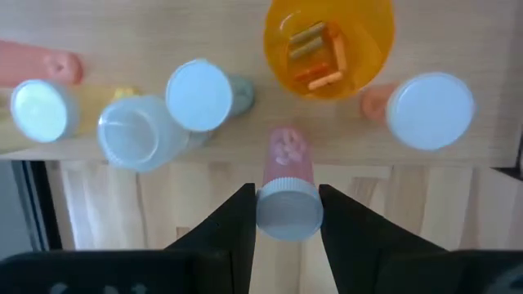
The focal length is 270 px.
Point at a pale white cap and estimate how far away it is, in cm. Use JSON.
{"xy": [44, 107], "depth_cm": 10.9}
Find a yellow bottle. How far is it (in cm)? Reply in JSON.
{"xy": [355, 20], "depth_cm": 8.4}
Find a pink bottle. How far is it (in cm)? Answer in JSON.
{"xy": [289, 211], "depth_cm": 9.3}
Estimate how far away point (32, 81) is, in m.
0.108
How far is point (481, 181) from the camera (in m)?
0.286
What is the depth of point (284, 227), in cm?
9.5
